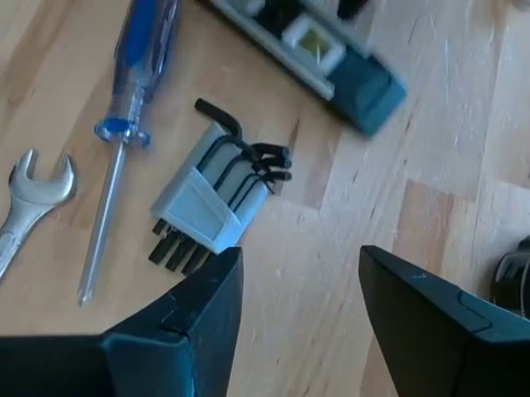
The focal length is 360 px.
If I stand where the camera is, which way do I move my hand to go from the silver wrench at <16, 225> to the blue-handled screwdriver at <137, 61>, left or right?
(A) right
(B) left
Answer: (A) right
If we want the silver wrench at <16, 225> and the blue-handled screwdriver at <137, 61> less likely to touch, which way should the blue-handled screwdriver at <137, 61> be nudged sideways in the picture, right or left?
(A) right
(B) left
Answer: (A) right
